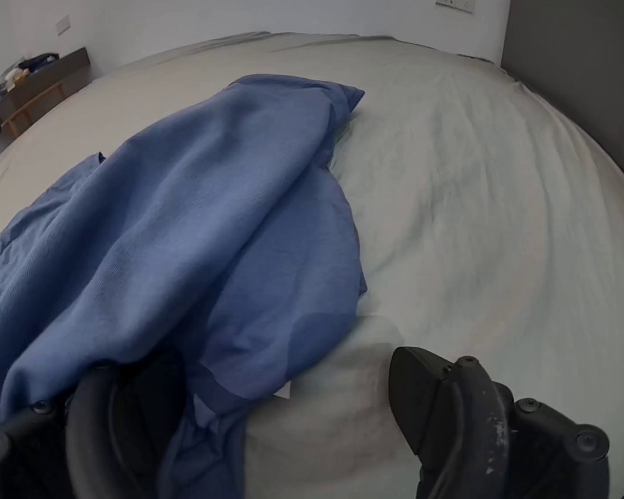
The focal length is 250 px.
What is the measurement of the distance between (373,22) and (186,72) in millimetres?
823

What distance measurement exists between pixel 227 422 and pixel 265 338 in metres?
0.041

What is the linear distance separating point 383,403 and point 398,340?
0.098 feet

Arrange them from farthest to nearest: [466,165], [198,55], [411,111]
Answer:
[198,55], [411,111], [466,165]

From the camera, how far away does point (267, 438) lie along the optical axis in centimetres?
8.3

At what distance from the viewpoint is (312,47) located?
1.788 ft

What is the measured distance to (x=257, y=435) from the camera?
8.5cm

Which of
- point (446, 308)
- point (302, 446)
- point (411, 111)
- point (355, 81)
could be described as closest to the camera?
point (302, 446)

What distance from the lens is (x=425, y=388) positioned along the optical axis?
0.245 ft

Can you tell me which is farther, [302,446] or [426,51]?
[426,51]

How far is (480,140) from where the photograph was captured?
0.228 metres

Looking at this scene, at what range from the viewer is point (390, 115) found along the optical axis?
0.812 feet

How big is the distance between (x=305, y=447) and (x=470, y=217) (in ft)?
0.555

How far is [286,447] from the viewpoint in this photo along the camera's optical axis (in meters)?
0.081

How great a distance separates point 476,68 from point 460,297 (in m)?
0.867

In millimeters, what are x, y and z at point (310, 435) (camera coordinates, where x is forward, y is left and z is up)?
(85, -1, -76)

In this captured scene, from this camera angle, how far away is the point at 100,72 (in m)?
0.930

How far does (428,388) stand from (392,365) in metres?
0.028

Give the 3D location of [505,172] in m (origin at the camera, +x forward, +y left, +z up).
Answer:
(0.193, -0.192, 0.072)

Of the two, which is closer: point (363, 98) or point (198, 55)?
point (363, 98)

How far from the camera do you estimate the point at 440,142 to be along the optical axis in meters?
0.216

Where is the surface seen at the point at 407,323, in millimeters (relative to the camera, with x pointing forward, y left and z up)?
(114, -46, -36)

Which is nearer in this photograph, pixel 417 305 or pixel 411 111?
pixel 417 305
